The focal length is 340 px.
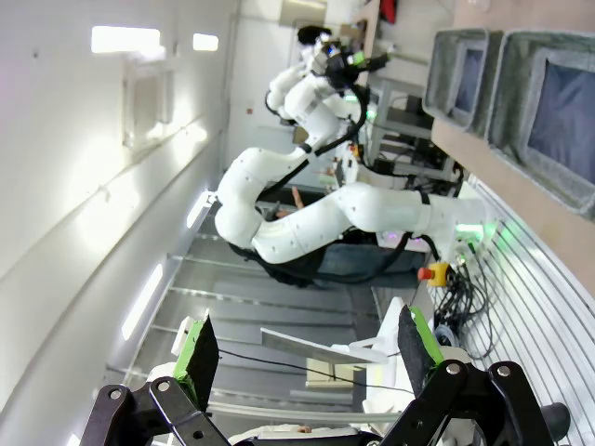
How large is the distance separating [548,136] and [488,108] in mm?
146

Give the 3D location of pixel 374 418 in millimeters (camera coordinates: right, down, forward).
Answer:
(184, 442, 701)

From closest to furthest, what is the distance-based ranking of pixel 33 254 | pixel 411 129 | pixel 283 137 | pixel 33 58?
pixel 33 58 < pixel 33 254 < pixel 411 129 < pixel 283 137

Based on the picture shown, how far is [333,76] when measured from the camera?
2.686 ft

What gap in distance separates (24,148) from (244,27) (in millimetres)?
4407

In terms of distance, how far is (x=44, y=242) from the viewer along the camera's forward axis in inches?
71.83

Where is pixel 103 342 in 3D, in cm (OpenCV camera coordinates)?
(-171.3, 100.0, 259.1)

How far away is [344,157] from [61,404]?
10.018 feet

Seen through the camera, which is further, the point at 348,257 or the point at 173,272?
the point at 173,272

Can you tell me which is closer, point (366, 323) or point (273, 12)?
point (366, 323)

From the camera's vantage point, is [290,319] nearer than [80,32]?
No

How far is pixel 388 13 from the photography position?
3.97 m

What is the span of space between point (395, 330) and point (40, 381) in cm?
235.9

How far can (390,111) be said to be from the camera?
2.40m

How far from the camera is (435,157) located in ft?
8.19

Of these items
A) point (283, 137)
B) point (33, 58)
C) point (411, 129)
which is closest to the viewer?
point (33, 58)

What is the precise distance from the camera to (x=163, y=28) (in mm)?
2812

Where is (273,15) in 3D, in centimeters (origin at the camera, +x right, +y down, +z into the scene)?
(-35.3, -348.3, 474.3)

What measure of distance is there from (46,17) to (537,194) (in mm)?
2470

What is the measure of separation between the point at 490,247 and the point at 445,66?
0.49 meters

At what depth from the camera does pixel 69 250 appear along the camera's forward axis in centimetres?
210.8

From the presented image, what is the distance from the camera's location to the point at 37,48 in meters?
1.39

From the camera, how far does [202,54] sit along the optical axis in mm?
3939
